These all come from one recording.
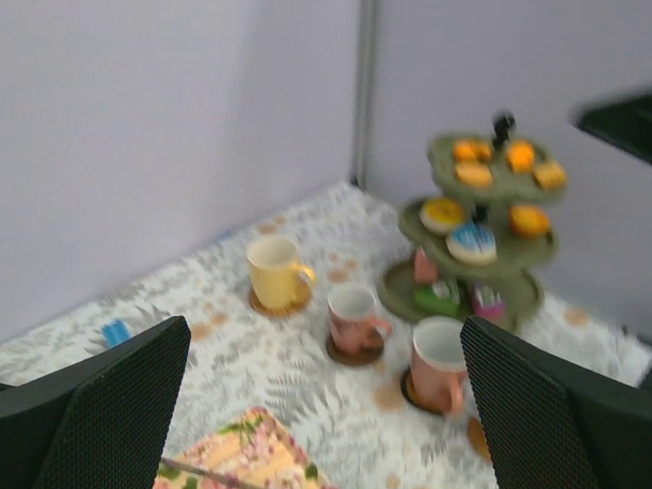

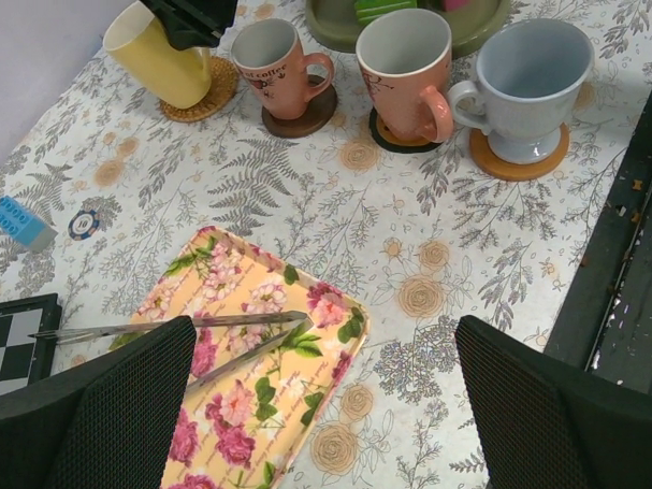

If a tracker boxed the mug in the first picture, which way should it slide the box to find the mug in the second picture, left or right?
right
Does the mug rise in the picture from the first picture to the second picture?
yes
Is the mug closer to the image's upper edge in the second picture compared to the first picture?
yes
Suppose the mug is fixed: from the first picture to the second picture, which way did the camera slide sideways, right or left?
left
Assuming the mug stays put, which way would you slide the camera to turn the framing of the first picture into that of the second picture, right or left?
left
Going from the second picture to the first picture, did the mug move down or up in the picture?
down
